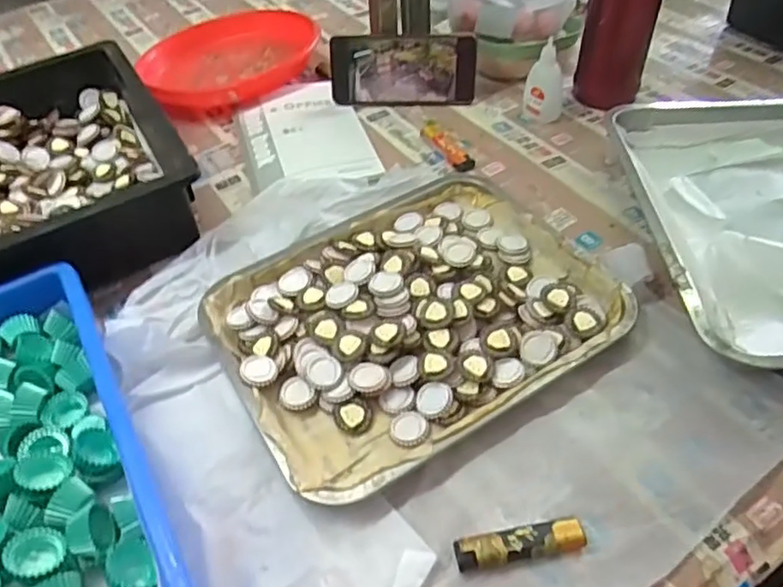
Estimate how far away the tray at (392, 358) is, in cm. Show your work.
Edge pixels: (284, 477), (628, 286)
Physical span parallel to the image plane ~ 32.4 cm
Span in the image = sqrt((628 - 284)**2 + (477 - 286)**2) = 393 px
Focal length ~ 630 px
Distance = focal length * physical span / span in the image = 630 * 32.4 / 393 = 51.9 cm
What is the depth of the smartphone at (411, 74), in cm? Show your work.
Edge pixels: (329, 69), (476, 69)
Physical span parallel to the image plane ~ 16.8 cm
Span in the image = 476 - 329 = 147 px
Distance = focal length * physical span / span in the image = 630 * 16.8 / 147 = 72.0 cm
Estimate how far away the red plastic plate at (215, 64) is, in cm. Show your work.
Edge pixels: (147, 89), (319, 28)
Physical span parallel to the image plane ~ 24.0 cm
Span in the image = sqrt((319 - 147)**2 + (89 - 28)**2) = 182 px
Distance = focal length * physical span / span in the image = 630 * 24.0 / 182 = 83.1 cm
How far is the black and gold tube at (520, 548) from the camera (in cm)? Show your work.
Edge pixels: (455, 557), (585, 531)
Physical span parallel to the image plane ~ 8.2 cm
Span in the image = sqrt((585 - 455)**2 + (557 - 531)**2) = 133 px
Distance = focal length * physical span / span in the image = 630 * 8.2 / 133 = 38.8 cm
